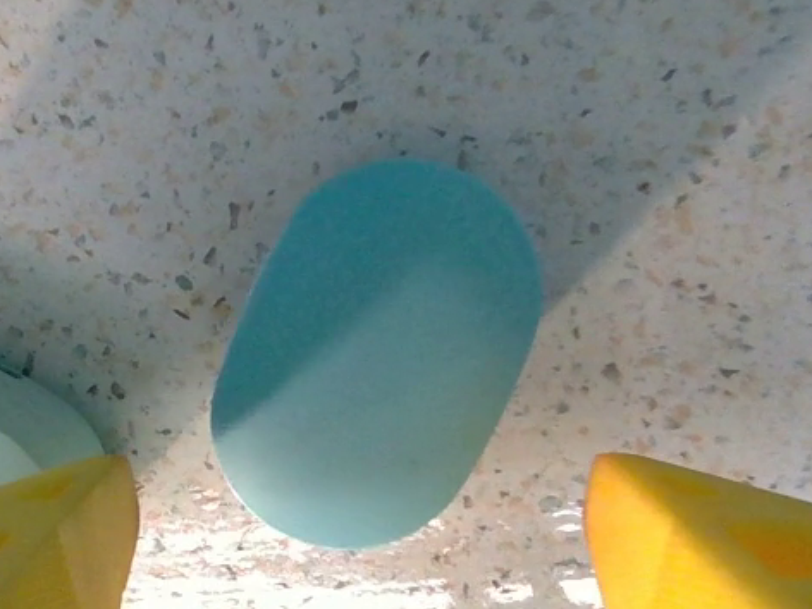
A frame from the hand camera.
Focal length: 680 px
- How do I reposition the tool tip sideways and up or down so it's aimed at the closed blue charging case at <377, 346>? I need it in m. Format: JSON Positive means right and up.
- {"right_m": 0.002, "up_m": 0.018}
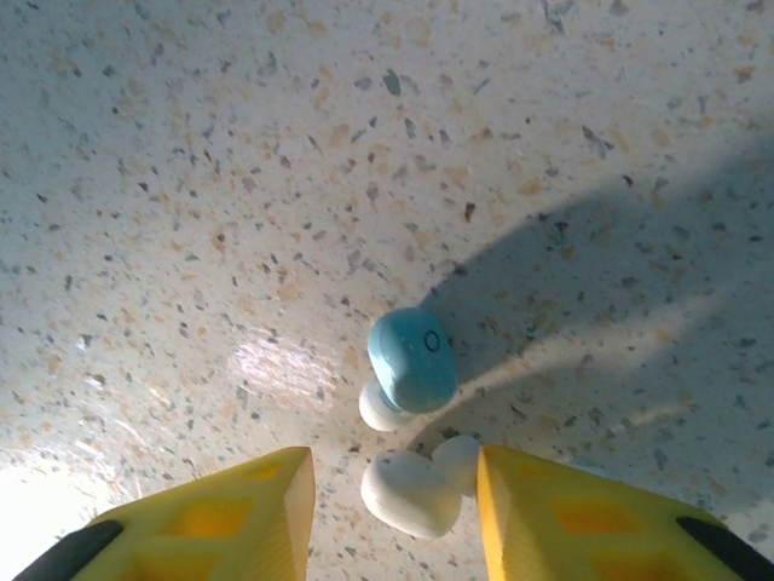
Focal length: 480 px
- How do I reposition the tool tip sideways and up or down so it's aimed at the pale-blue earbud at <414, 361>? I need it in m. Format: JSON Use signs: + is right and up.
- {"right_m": 0.003, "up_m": 0.022}
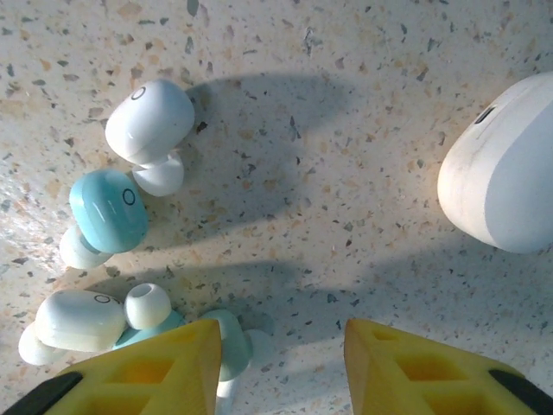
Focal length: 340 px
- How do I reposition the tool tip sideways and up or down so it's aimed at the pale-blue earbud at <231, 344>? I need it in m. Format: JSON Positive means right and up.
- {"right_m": -0.016, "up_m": -0.010}
